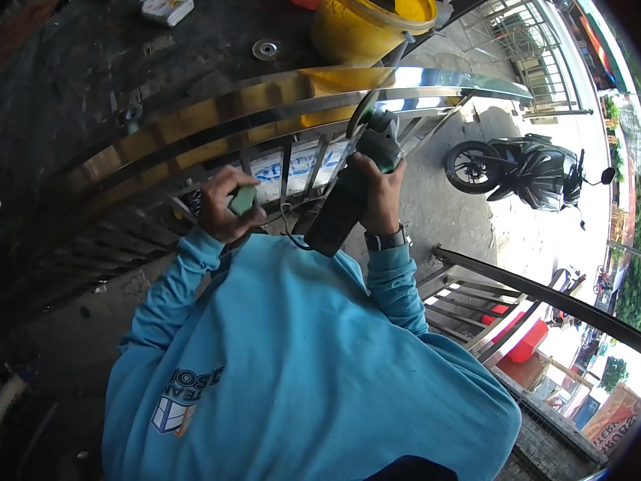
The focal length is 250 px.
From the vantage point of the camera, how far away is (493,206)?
1.98 meters

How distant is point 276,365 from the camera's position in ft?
0.70

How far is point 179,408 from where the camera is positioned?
0.539 ft

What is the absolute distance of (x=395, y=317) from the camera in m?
0.39

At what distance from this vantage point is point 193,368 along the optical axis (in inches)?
8.38

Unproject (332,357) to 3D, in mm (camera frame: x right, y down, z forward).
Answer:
(14, 119, 231)

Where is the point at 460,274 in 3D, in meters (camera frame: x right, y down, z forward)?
(1.222, 0.286, 1.885)

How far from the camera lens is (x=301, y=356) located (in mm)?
228

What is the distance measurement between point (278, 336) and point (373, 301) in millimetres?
209

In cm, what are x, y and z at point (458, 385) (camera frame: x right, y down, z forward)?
(14.5, 14.8, 19.2)

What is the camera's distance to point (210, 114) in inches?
87.62

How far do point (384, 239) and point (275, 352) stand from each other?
9.13 inches

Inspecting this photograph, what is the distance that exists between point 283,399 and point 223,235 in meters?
0.24

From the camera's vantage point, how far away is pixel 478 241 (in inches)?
77.82

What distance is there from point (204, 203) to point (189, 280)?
12.1cm

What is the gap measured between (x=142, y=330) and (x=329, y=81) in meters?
0.73

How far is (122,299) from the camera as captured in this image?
1.20m

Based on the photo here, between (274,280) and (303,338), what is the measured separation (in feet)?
0.45
